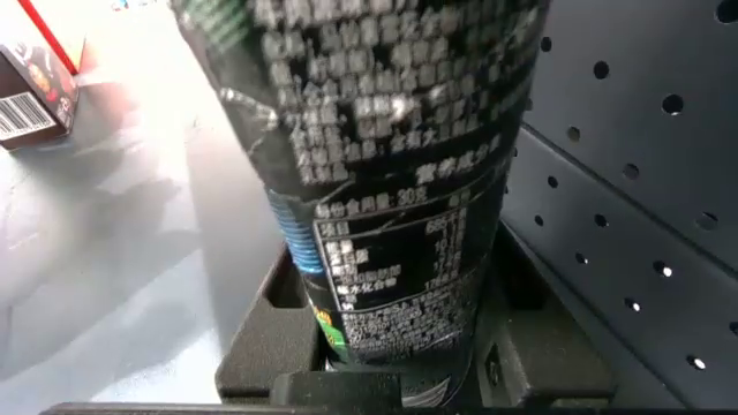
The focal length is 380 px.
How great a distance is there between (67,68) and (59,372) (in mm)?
293

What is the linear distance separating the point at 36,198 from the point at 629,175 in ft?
1.115

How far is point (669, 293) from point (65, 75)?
1.482 ft

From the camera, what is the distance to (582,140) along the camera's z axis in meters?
0.151

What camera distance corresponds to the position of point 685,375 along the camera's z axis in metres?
0.140

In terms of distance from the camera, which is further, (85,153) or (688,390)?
(85,153)

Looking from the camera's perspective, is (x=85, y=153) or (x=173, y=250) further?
(x=85, y=153)

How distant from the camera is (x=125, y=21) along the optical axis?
465 millimetres

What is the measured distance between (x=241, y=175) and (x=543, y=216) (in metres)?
0.188

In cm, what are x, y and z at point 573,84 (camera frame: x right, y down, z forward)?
(8.0, -4.8, 14.5)

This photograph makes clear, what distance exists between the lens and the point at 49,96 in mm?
288

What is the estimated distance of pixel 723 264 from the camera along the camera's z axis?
0.111 m

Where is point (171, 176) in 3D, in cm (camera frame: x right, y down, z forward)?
(-13.5, -2.2, 26.0)

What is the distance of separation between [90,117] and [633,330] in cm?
40.3

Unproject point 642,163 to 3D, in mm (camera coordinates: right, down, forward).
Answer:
(92, -15, 125)

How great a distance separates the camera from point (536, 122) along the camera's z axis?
171 mm

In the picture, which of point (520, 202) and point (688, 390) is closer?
point (688, 390)

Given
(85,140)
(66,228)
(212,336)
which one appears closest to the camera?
(212,336)

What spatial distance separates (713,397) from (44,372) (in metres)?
0.281

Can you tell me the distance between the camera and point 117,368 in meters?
0.178

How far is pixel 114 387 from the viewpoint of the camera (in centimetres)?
17.2

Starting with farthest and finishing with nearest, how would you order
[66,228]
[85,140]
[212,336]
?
[85,140], [66,228], [212,336]

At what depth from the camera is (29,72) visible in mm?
273
